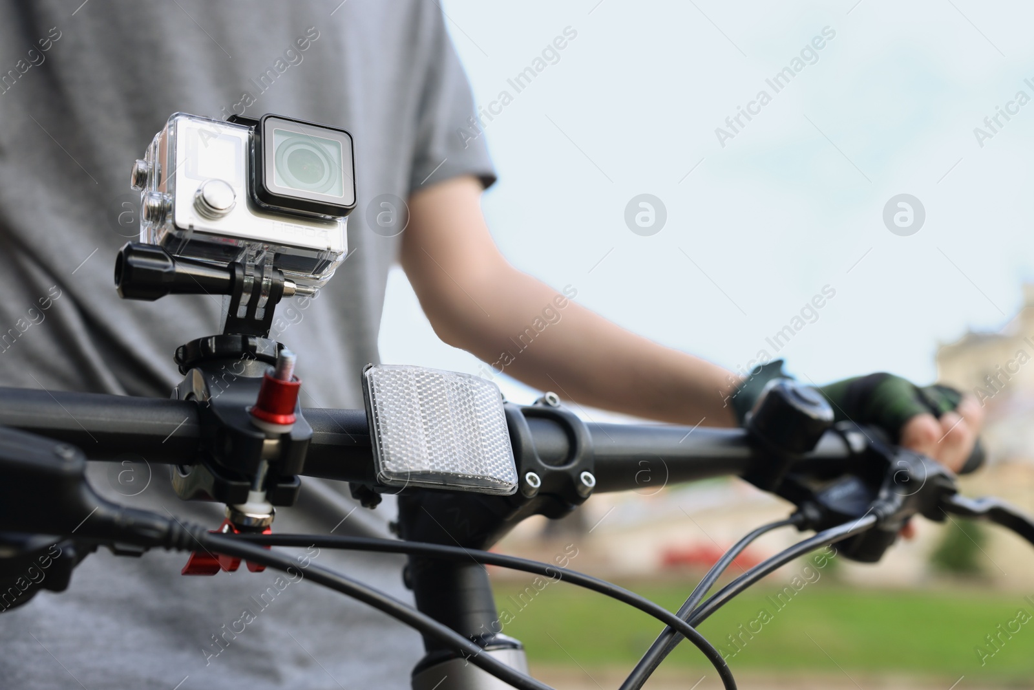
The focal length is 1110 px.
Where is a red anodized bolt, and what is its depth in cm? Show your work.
Location: (278, 392)
Endpoints: (271, 423), (289, 350)
Span in the image = sqrt((289 - 271)^2 + (423 - 350)^2) = 75 px
Real span: about 2.4 cm
Distance from the camera = focal length * real span / span in the image = 1110 * 2.4 / 75 = 35.5 cm
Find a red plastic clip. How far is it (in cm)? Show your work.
Location: (220, 560)
Endpoints: (180, 571), (272, 533)
Span in the image = sqrt((272 - 180)^2 + (571 - 533)^2) = 100 px
Real span: about 3.4 cm
Distance from the camera = focal length * real span / span in the image = 1110 * 3.4 / 100 = 37.7 cm
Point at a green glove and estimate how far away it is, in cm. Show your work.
Location: (858, 398)
Endpoints: (737, 390), (958, 405)
Span in the image = sqrt((958 - 737)^2 + (405 - 390)^2) = 222 px
Real span: about 12.5 cm
Distance from the camera = focal length * real span / span in the image = 1110 * 12.5 / 222 = 62.5 cm
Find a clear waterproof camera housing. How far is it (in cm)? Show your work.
Location: (248, 193)
Endpoints: (132, 177), (354, 206)
Span in the image = sqrt((354 - 132)^2 + (206 - 177)^2) = 224 px
Real span: about 7.5 cm
Distance from the camera = focal length * real span / span in the image = 1110 * 7.5 / 224 = 37.2 cm
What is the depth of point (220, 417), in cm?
36.9
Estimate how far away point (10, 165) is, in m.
0.654
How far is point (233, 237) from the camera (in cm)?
37.1
